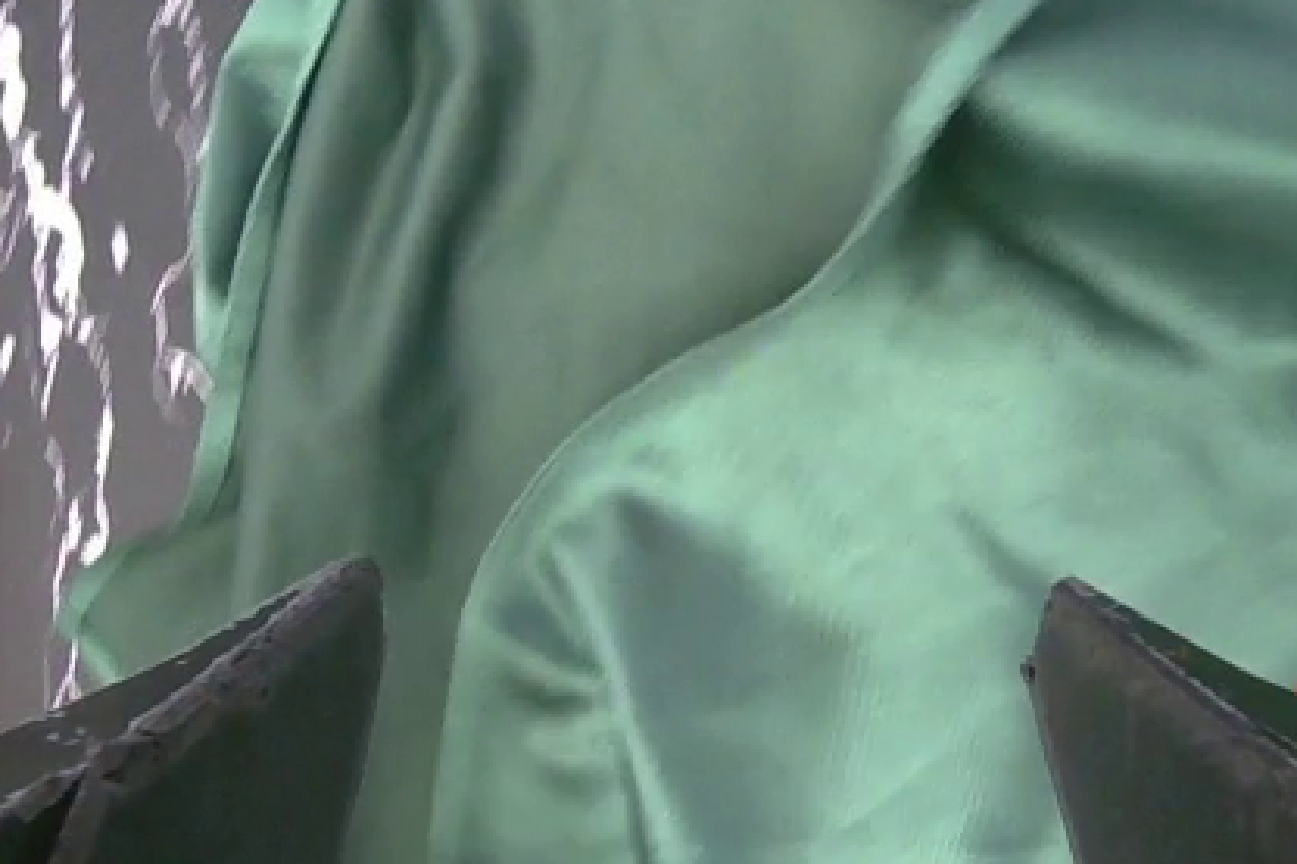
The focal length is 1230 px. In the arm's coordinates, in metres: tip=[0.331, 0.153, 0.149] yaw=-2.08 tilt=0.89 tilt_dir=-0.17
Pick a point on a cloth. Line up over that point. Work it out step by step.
Cloth: at (977, 216)
Spot straight below the gripper: (938, 505)
Offset right in the image ~ 0.012 m
Offset up in the image ~ 0.061 m
Image right, in the arm's axes = (cos(yaw), sin(yaw)) = (cos(-2.08), sin(-2.08)) = (-0.487, -0.873)
Image up, in the arm's axes = (-sin(yaw), cos(yaw)) = (0.873, -0.487)
Move = offset right * image right + offset up * image up = 0.012 * (-0.487, -0.873) + 0.061 * (0.873, -0.487) = (0.047, -0.040) m
Goal = tip + move = (0.331, 0.153) + (0.047, -0.040) = (0.378, 0.113) m
Distance to move = sqrt(0.047**2 + (-0.040)**2) = 0.062 m
Lined up before the move (within 0.02 m)? 0.062 >= 0.02, so no
